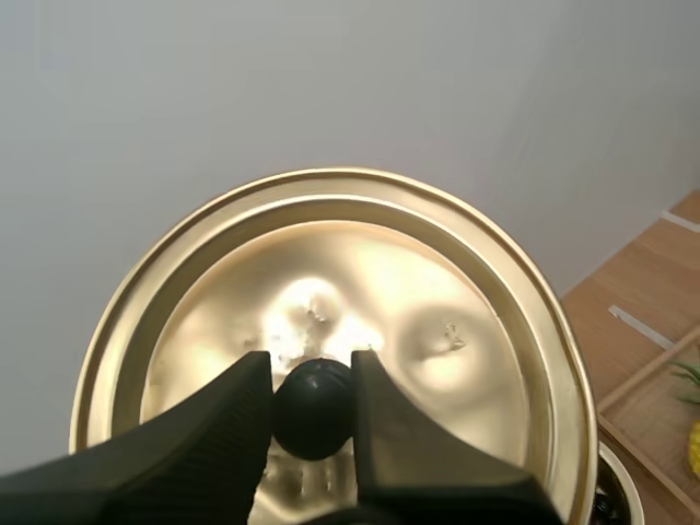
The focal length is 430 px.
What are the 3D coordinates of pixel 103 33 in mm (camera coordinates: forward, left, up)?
(258, 156, 139)

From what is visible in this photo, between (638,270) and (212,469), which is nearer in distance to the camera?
(212,469)

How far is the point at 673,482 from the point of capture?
0.438 metres

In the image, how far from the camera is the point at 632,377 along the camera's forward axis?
0.531m

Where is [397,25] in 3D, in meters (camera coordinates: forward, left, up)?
(0.327, -0.031, 0.181)

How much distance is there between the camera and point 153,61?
27.5 centimetres

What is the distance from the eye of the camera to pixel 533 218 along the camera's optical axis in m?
0.498

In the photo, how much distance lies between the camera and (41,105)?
26.3cm

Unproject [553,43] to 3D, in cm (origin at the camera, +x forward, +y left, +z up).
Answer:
(39.4, -18.4, 20.3)

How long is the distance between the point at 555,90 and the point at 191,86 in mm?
341

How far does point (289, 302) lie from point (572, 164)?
44.4cm

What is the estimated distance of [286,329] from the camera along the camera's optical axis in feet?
0.489

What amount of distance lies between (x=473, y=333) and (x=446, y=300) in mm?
14

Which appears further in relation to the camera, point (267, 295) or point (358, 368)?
point (267, 295)

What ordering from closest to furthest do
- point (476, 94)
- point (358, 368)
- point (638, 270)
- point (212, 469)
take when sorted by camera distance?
point (212, 469) < point (358, 368) < point (476, 94) < point (638, 270)

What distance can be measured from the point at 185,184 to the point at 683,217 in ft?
2.236

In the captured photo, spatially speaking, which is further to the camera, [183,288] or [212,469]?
[183,288]

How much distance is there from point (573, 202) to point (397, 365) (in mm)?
458

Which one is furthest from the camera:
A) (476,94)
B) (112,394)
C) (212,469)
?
(476,94)

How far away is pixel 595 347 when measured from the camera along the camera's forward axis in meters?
0.580

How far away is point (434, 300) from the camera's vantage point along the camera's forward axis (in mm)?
150

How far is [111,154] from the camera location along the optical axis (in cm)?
29.2

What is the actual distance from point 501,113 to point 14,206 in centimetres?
40.5
